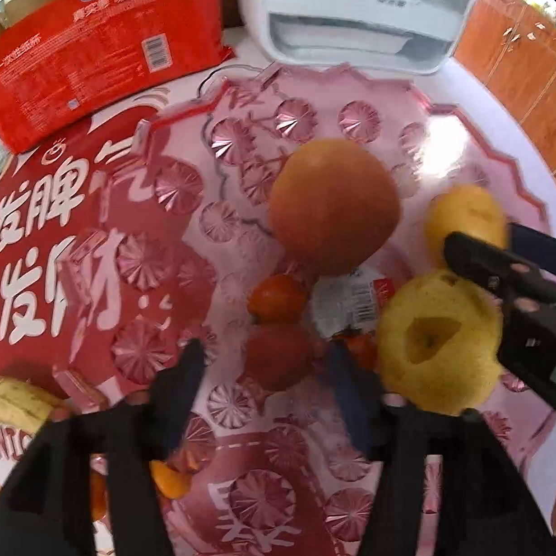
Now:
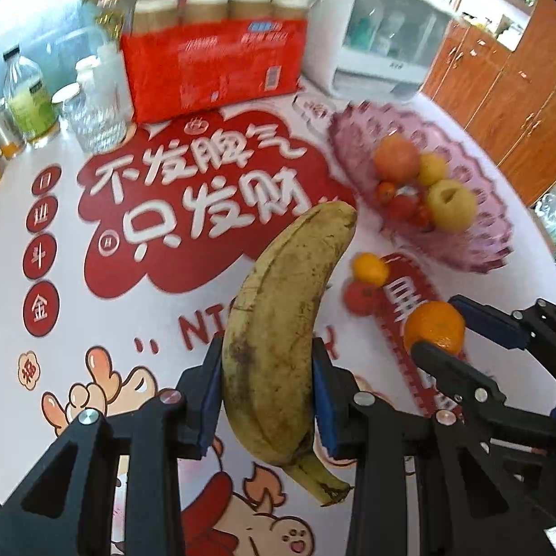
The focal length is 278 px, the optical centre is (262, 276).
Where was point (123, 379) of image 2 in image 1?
out of view
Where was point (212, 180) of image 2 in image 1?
[28, 251]
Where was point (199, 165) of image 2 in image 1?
[26, 225]
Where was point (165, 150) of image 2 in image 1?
[15, 196]
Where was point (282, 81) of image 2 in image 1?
[179, 53]
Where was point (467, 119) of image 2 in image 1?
[524, 112]
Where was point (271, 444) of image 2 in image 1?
moved
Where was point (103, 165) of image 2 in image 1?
out of view
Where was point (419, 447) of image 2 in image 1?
on the gripper
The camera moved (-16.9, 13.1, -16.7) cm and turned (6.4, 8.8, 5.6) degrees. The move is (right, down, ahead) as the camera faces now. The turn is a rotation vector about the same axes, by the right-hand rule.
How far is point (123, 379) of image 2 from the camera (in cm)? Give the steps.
In image 1: out of view, so can't triangulate
Estimated depth: about 21.1 cm
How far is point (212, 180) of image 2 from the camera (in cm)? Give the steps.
In image 1: (28, 251)
Lens distortion: too large to triangulate
Estimated depth: about 31.1 cm
